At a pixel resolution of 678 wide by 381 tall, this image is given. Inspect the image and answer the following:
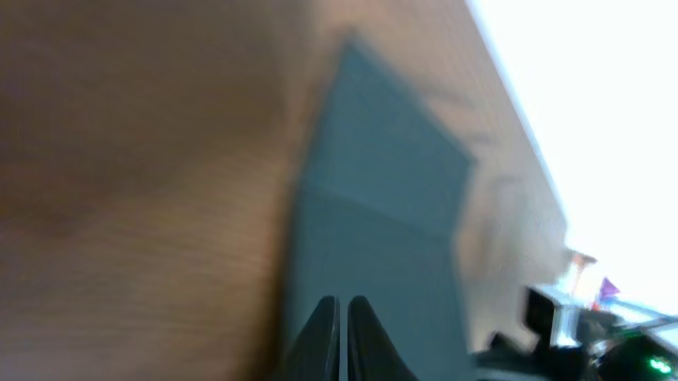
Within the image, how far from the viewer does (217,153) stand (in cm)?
12.9

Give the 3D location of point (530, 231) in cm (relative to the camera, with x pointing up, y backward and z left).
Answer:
(-6.4, -54.7, -30.1)

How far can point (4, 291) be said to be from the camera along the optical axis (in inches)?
3.57

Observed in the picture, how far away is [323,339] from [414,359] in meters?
0.25

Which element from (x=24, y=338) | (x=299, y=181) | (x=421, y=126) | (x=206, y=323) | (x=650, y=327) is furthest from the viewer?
(x=650, y=327)

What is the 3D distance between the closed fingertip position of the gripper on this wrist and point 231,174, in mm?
71

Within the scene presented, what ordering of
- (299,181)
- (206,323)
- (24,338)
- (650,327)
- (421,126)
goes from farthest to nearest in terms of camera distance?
(650,327)
(421,126)
(299,181)
(206,323)
(24,338)

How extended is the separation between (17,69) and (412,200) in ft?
0.69

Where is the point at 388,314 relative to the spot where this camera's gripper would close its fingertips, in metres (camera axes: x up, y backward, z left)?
(-0.054, -0.148, -0.034)

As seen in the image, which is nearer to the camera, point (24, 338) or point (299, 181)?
point (24, 338)

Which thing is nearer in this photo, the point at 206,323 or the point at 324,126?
the point at 206,323

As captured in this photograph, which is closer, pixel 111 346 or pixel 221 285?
pixel 111 346

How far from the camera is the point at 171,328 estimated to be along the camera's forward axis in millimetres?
127

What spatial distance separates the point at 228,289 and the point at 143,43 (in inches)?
3.76

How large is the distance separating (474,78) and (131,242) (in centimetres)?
27.7

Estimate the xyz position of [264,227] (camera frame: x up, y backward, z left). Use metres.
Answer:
(-0.016, -0.151, 0.034)

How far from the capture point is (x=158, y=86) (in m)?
0.11

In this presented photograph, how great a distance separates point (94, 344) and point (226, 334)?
0.05 meters

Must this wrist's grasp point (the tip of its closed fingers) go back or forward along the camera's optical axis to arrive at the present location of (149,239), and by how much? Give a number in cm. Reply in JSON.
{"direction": "forward", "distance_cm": 2.1}

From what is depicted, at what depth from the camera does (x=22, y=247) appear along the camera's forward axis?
92 mm

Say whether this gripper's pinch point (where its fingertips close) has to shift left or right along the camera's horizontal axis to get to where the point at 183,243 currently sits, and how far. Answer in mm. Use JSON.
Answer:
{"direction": "left", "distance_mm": 57}

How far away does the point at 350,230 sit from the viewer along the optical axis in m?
0.20

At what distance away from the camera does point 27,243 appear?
9.2 centimetres

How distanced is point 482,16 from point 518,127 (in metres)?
0.17

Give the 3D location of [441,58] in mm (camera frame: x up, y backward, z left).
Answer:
(94, -242, -70)

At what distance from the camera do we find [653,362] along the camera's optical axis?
11.14 inches

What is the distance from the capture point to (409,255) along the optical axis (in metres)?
0.25
